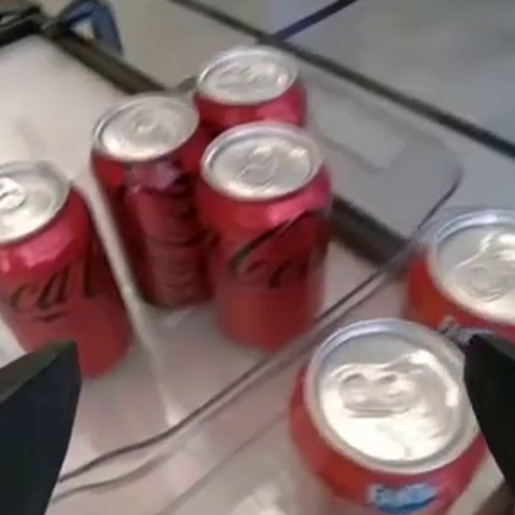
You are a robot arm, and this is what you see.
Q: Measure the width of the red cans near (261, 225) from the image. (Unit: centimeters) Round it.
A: 5 centimeters
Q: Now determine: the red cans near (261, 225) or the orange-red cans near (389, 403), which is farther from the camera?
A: the red cans
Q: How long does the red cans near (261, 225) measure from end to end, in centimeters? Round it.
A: 12 centimeters
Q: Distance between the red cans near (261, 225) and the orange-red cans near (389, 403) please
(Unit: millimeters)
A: 99 millimeters
